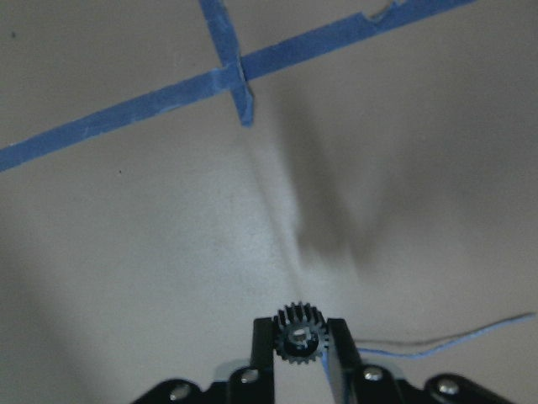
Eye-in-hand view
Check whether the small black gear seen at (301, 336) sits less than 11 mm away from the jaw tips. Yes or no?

no

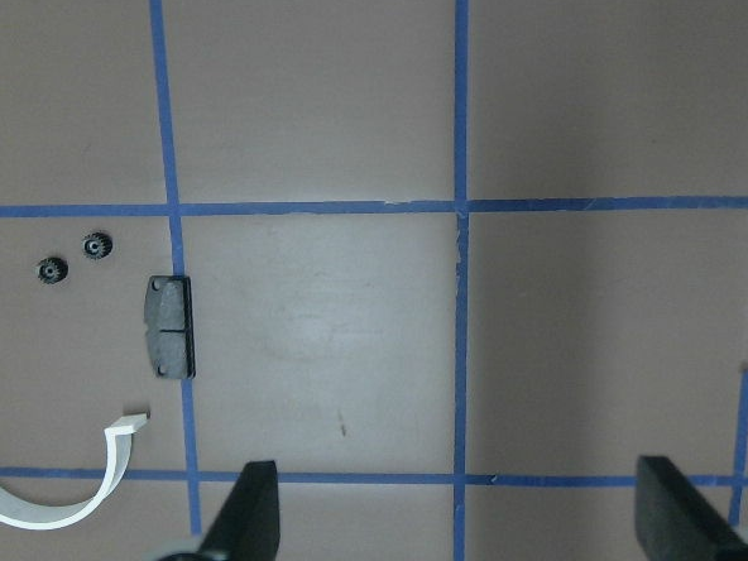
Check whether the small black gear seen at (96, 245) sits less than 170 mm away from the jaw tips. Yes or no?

no

